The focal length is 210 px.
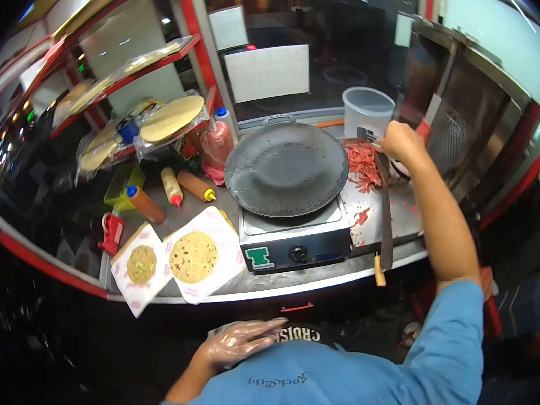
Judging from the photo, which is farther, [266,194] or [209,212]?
[209,212]

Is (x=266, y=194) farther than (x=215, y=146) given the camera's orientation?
No

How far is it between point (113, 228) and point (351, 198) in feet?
2.90

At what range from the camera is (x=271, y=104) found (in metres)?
1.01

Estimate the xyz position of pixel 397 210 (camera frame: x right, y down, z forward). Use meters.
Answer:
(0.396, 0.023, 0.559)

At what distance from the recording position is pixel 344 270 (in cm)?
52.8

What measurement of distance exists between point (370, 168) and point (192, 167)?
2.155ft

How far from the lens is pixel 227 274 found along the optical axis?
1.864 feet

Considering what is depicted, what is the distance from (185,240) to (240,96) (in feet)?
1.83

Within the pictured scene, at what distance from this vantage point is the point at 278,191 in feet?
1.70

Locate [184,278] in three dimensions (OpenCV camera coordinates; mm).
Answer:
(-262, 229, 569)

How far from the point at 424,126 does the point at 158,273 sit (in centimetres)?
90.1

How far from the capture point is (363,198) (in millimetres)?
597

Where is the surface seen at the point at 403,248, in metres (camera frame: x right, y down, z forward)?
(0.415, 0.142, 0.538)

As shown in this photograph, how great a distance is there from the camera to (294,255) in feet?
1.63

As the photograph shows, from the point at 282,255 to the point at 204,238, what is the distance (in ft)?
0.90

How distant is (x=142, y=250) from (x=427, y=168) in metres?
0.85

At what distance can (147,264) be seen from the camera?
606 millimetres

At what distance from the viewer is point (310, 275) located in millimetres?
537

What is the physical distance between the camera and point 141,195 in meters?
0.59
